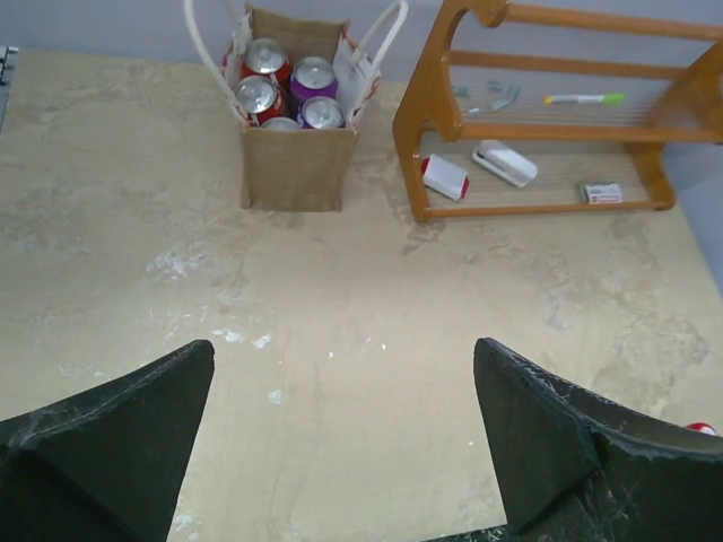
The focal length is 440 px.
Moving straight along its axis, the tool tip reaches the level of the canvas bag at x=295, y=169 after 0.383 metres.
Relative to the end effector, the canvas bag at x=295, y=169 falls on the left.
